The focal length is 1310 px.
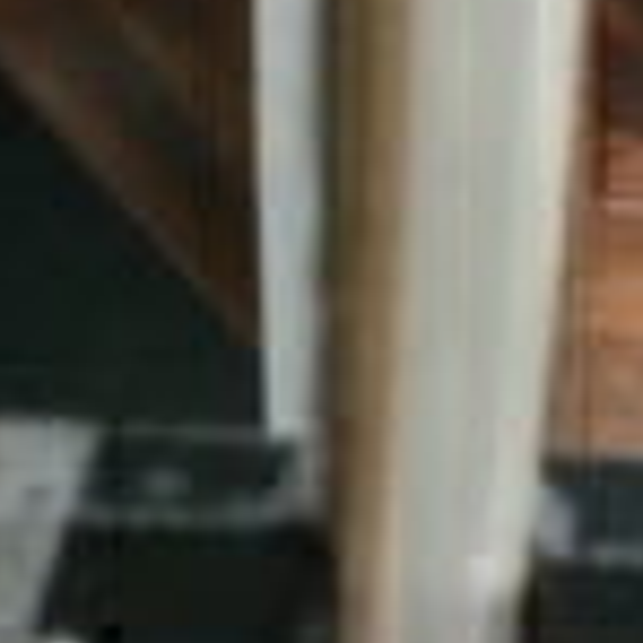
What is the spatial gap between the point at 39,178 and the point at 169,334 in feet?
0.254

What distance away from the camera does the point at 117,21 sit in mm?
373

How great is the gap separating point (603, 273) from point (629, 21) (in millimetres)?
144

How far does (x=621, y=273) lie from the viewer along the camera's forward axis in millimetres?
272

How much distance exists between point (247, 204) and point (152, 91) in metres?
0.042

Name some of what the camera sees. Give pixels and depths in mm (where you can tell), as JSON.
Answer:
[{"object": "book", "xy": [430, 186]}, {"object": "shelf", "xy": [82, 13], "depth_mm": 373}]

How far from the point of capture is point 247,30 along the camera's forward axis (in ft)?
1.217

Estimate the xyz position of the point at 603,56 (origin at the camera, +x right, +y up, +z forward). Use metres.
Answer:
(0.083, 0.078, 0.390)

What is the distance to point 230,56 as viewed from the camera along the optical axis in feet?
1.216

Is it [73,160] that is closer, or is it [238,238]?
[238,238]

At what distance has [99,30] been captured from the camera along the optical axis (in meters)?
0.373

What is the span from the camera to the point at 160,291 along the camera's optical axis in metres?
0.508

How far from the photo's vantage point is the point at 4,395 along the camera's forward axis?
1.717 feet

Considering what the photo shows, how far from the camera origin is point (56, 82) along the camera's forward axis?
1.222 ft

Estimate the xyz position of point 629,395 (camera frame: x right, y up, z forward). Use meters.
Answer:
(0.086, -0.021, 0.367)

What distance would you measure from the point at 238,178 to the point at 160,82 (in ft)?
0.114
